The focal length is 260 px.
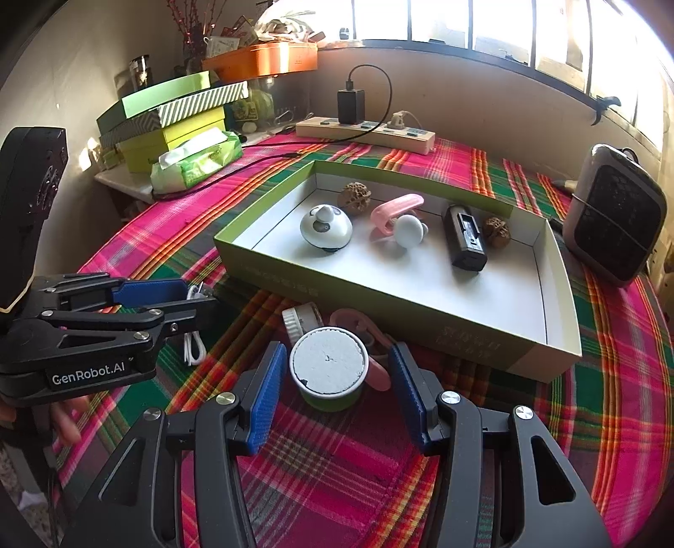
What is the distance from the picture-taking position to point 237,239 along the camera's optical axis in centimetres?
18.2

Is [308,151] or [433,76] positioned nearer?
[308,151]

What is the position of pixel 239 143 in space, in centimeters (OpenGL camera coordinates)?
(-15.4, 22.2, -35.2)

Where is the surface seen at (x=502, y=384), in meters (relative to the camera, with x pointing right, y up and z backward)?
(0.098, -0.059, -0.120)

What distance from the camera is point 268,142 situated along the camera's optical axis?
17.06 inches

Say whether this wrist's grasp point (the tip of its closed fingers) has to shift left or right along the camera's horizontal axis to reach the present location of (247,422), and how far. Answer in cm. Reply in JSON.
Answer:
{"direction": "left", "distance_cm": 2.7}

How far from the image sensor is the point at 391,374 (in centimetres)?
10.7

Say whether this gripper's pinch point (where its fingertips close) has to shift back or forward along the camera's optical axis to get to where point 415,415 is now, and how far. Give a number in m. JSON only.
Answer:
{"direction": "back", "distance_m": 0.059}

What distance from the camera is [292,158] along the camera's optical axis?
0.352 meters

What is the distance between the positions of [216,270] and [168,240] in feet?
0.315

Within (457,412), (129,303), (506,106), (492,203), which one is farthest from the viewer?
(506,106)

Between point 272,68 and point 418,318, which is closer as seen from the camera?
point 418,318

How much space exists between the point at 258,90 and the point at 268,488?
2.107ft

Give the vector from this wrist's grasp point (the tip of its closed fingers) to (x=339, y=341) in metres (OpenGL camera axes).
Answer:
(0.001, 0.011, 0.016)

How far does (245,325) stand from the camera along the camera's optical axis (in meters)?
0.158

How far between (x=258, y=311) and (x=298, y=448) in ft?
0.297

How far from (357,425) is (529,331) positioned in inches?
5.17

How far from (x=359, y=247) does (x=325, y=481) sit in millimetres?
163

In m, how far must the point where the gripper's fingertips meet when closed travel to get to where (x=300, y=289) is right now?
0.045

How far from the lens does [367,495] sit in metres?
0.090

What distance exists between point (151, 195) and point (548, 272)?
19.96 inches

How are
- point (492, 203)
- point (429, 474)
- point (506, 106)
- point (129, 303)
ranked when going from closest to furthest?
point (429, 474) → point (129, 303) → point (492, 203) → point (506, 106)

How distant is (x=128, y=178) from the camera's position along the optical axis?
428mm

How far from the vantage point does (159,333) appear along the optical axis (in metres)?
0.096

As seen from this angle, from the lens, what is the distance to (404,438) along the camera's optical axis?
0.109 m

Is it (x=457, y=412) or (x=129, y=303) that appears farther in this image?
(x=129, y=303)

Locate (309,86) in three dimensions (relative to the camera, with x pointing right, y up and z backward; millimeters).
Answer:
(-67, 506, -525)
